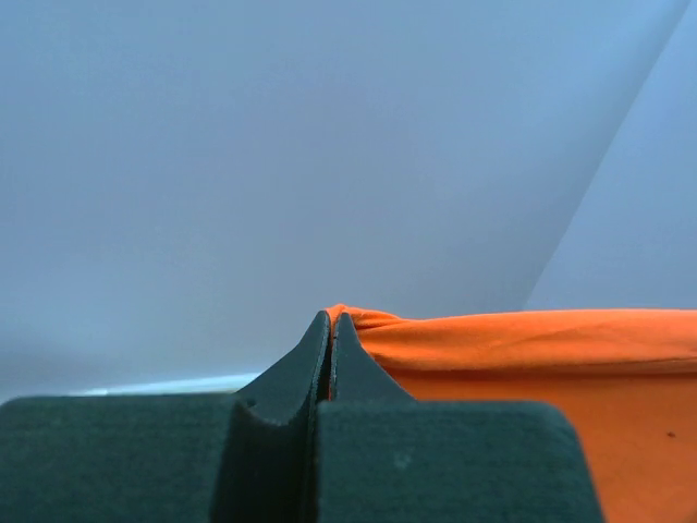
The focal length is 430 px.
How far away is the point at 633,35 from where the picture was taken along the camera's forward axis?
0.779 metres

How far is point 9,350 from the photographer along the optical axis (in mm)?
696

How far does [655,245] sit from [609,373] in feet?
2.653

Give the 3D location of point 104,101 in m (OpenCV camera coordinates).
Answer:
(-0.320, -0.213, 0.546)

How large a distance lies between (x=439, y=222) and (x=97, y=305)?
2.104 ft

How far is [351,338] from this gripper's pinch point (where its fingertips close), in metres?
0.036

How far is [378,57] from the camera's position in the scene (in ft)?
2.100

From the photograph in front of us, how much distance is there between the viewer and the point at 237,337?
2.774 feet

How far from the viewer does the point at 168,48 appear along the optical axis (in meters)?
0.539

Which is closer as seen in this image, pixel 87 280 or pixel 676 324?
pixel 676 324

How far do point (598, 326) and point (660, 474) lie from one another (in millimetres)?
96

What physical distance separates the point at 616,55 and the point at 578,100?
0.325 ft

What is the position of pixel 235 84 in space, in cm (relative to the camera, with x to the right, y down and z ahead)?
(-16.1, -25.4, 59.1)

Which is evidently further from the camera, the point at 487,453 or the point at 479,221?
the point at 479,221

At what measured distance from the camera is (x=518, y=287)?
3.523 feet

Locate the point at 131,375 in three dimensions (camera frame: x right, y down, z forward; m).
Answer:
(-0.421, 0.207, 0.809)

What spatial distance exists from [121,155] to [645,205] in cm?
95.3

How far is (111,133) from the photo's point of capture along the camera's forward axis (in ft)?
1.869

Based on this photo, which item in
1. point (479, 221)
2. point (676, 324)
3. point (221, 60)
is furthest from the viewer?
point (479, 221)

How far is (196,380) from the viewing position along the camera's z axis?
2.848 ft

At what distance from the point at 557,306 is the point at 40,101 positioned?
106.0 cm

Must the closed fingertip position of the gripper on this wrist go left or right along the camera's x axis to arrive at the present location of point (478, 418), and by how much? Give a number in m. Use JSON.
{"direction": "right", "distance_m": 0.016}

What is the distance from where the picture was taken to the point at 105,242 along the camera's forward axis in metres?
0.650

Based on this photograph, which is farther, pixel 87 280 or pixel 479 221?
pixel 479 221

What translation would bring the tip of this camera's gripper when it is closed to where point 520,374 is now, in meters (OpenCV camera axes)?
(0.080, 0.028, 0.035)

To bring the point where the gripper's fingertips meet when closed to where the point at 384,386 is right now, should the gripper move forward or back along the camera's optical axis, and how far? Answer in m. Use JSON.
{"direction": "back", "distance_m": 0.067}

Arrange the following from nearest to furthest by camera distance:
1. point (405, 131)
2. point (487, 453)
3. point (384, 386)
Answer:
point (487, 453) < point (384, 386) < point (405, 131)
